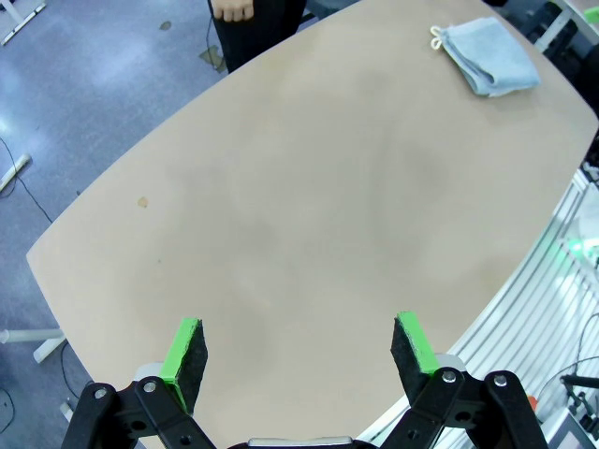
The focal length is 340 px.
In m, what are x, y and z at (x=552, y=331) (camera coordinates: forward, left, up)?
(0.608, -0.593, -0.235)

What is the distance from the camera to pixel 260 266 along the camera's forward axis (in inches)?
19.54

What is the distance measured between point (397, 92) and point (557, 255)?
0.549 meters

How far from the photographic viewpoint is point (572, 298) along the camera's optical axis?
2.055ft

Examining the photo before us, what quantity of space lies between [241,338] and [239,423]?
0.132 metres

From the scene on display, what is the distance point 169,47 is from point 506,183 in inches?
72.03

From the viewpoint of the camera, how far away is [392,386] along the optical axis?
1.504ft

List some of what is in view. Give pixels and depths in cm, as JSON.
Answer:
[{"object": "towels", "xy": [490, 57], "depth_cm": 56.9}]

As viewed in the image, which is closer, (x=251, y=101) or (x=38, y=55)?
(x=251, y=101)

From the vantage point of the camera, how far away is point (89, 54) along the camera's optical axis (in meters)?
1.640

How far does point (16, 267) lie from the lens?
1.344 m

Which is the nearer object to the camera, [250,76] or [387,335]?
[387,335]

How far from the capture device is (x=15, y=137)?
1.507 m

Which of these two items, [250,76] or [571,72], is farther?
[571,72]

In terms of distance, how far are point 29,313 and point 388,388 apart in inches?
67.77

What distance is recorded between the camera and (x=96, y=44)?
65.26 inches

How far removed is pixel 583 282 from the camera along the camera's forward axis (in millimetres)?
636

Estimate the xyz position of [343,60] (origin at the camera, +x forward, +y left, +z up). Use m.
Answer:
(0.583, -0.086, 0.322)
